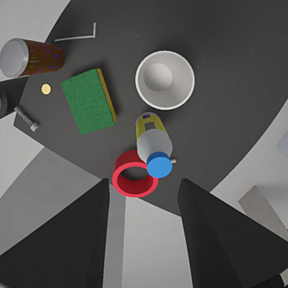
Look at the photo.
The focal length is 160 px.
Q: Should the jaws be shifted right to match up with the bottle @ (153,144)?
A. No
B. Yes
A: B.
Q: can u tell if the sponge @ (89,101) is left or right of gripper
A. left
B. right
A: A.
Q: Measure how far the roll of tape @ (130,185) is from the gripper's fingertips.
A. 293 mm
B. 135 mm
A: A.
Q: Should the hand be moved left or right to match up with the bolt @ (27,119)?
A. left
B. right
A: A.
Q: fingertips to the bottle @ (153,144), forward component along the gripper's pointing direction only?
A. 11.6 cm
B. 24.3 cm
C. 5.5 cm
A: A.
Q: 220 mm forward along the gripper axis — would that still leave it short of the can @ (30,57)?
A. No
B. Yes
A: A.
